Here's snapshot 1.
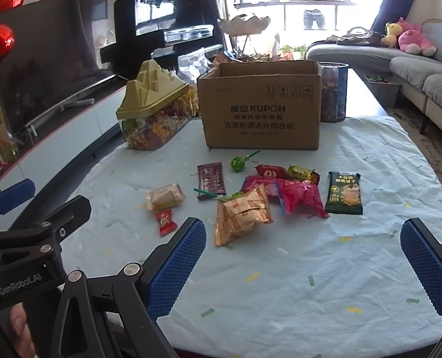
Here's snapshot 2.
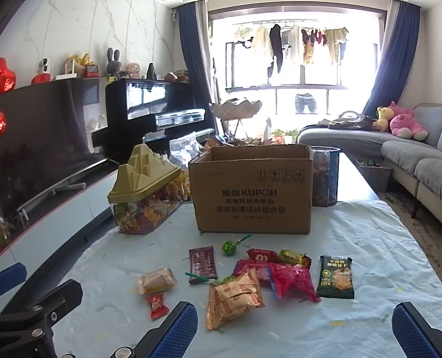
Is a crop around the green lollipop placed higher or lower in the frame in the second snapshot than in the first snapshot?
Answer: Lower
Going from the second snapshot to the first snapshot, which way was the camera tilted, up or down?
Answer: Down
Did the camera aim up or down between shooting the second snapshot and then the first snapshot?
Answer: Down
